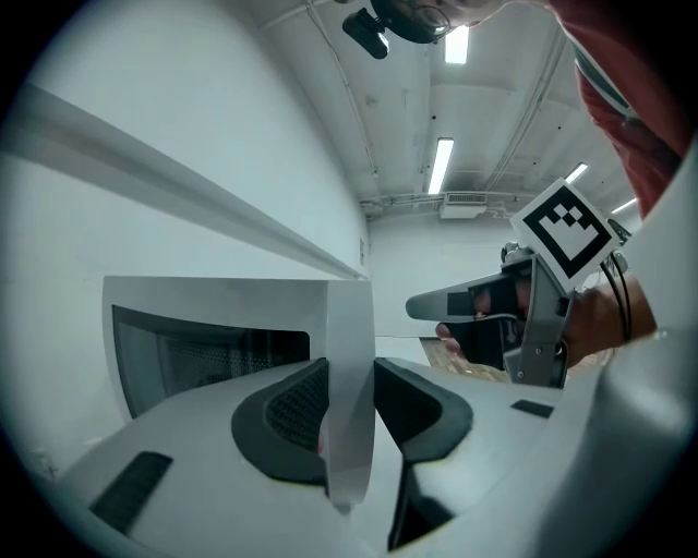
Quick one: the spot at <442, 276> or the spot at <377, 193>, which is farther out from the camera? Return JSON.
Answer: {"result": "spot at <442, 276>"}
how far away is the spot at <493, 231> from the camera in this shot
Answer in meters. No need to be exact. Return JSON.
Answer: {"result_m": 3.2}
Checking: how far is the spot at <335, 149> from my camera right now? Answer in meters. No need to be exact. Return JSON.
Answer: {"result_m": 2.0}
